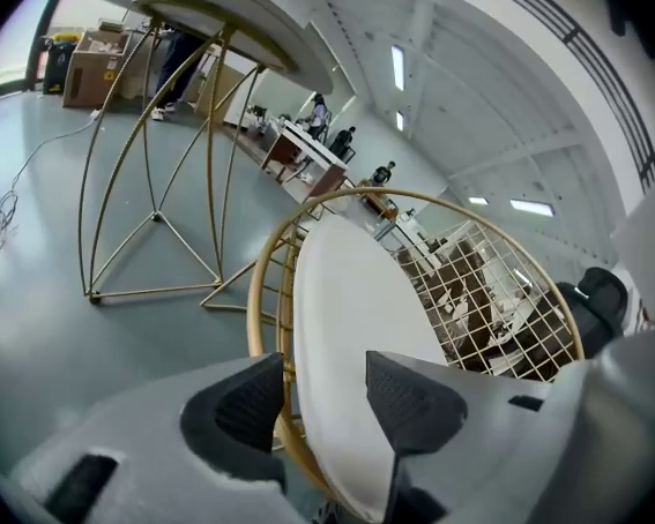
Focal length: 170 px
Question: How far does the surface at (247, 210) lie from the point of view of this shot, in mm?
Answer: The surface at (247, 210) sits about 940 mm away.

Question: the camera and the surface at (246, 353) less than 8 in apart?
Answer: no

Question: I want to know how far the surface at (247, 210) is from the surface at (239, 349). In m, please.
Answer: I get 0.770 m.

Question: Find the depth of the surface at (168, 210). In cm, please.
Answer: I'd estimate 56.8 cm.

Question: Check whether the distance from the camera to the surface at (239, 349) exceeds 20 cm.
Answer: yes

